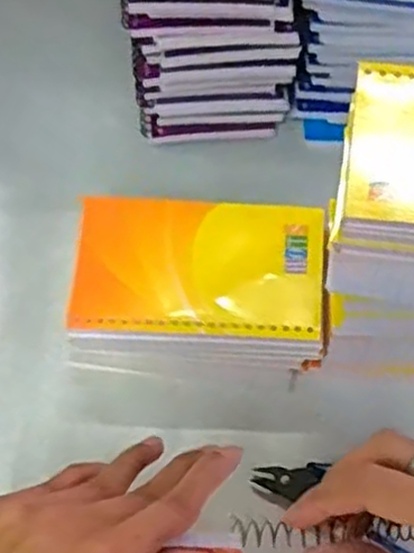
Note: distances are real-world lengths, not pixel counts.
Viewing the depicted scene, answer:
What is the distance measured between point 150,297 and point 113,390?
65 millimetres

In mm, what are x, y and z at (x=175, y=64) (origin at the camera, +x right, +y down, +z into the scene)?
(-16, -120, 488)

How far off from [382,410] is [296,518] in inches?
5.06

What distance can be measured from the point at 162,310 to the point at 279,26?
0.597 feet

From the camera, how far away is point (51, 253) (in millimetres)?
485

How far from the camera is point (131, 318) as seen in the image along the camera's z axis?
0.41m

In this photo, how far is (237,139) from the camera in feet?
1.72

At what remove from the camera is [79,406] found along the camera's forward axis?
0.43m

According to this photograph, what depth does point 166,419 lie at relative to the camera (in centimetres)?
42.6

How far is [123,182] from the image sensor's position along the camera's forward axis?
1.692ft

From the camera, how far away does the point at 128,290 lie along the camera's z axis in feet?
1.33

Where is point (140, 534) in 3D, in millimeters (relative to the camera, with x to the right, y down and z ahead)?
(-26, 98, 281)

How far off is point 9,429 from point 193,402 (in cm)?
10.1

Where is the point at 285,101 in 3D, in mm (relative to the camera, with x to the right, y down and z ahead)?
(51, -106, 507)

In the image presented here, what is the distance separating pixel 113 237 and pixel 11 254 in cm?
9.7

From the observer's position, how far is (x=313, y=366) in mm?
423

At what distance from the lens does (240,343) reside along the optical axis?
400mm
